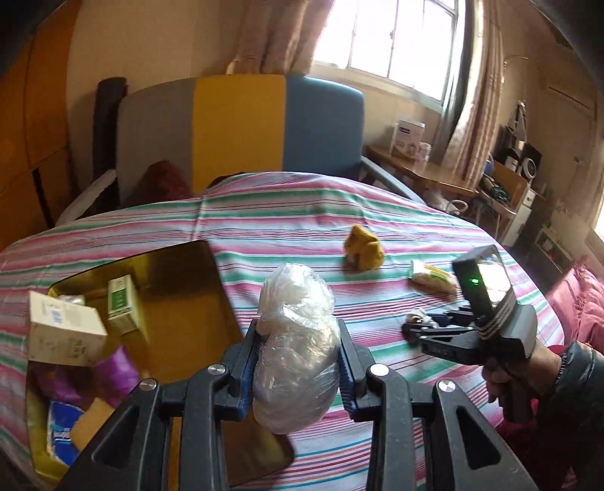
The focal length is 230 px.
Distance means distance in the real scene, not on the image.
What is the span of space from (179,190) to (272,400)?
0.857 meters

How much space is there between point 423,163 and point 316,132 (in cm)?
74.4

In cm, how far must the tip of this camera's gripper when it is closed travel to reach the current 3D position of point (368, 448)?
16.0

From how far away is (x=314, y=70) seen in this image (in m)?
0.938

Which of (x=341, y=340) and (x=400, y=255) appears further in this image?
(x=400, y=255)

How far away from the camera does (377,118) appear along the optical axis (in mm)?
1146

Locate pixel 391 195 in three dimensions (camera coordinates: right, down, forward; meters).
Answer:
(0.263, -0.191, 0.589)

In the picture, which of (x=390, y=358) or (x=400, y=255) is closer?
(x=390, y=358)

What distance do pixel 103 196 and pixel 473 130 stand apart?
2.182m

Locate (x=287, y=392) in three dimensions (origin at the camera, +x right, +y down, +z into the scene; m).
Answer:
(-0.004, 0.049, 0.079)

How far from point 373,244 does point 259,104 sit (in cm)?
78.8

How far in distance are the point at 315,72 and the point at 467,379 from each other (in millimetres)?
1407

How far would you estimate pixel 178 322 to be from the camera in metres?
0.250

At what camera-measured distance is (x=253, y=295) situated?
0.295 meters

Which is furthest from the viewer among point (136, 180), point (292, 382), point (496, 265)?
point (136, 180)

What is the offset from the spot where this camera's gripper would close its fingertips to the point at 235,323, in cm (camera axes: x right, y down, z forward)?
(-5.7, 2.0, 7.7)

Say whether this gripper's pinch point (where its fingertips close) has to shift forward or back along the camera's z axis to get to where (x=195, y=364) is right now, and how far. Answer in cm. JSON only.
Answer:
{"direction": "forward", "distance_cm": 8.6}

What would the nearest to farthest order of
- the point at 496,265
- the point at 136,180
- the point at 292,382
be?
the point at 292,382 → the point at 496,265 → the point at 136,180

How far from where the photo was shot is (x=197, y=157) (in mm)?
810

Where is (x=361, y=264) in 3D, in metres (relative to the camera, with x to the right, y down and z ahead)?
(0.102, 0.001, 0.358)

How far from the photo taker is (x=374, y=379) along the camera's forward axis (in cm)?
7.0

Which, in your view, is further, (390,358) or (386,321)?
(386,321)

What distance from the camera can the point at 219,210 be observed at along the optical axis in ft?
1.480

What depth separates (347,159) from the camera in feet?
3.134

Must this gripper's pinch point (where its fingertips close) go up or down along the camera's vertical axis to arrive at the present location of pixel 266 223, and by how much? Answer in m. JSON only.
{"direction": "up", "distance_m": 0.113}

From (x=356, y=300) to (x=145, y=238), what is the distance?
15.11 inches

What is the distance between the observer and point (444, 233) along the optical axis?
52.4 centimetres
